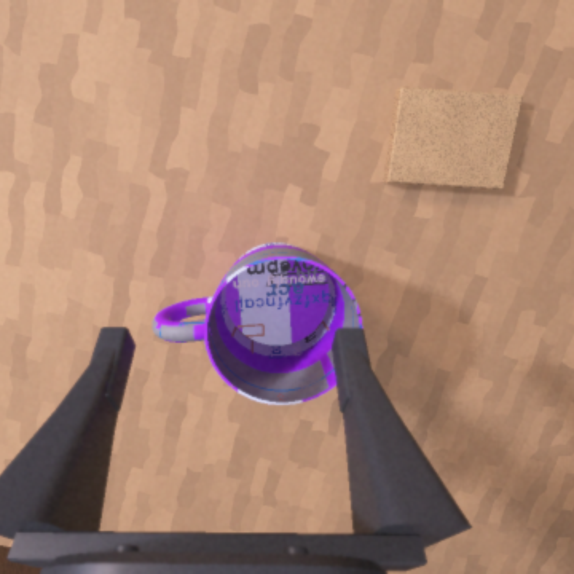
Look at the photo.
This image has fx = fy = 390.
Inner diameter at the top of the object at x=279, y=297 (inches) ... 2.7 inches
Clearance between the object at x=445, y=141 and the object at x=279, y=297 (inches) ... 2.2 inches
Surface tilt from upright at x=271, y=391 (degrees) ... 1°
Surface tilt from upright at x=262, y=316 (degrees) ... 90°
